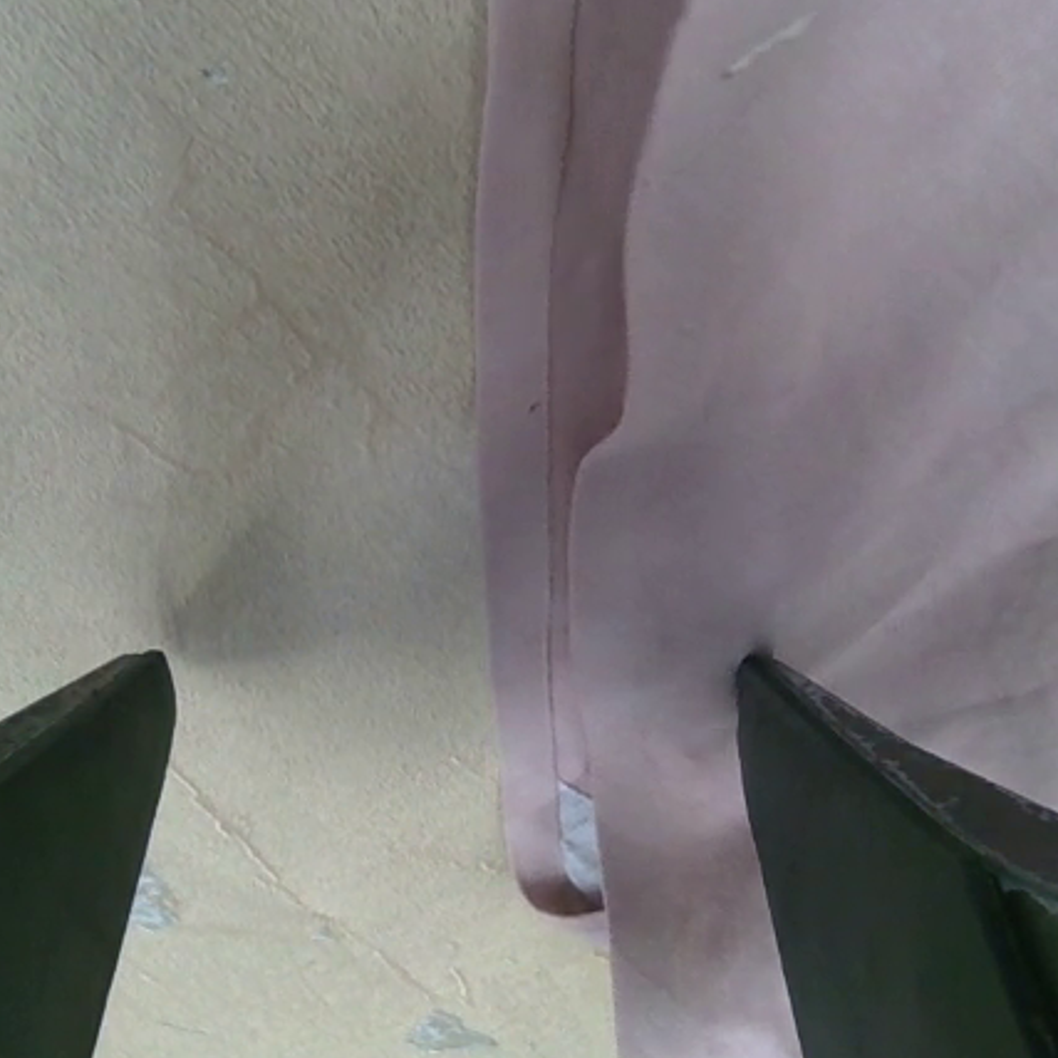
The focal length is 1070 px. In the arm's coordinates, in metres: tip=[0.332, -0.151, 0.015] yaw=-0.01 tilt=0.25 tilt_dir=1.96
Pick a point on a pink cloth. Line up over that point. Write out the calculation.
Pink cloth: at (1012, 211)
Spot straight below the gripper: (456, 648)
Offset right in the image ≈ 0.058 m
Offset up in the image ≈ 0.068 m
Image right, in the arm's axes = (cos(yaw), sin(yaw)) = (cos(-0.01), sin(-0.01)) = (1.000, -0.010)
Image up, in the arm's axes = (-sin(yaw), cos(yaw)) = (0.010, 1.000)
Move = offset right × image right + offset up × image up = 0.058 × (1.000, -0.010) + 0.068 × (0.010, 1.000) = (0.059, 0.067) m
New position = tip + move = (0.332, -0.151) + (0.059, 0.067) = (0.391, -0.084) m
Distance to move = √(0.059² + 0.067²) = 0.089 m
Lined up already (within 0.02 m)? 0.089 ≥ 0.02, so no
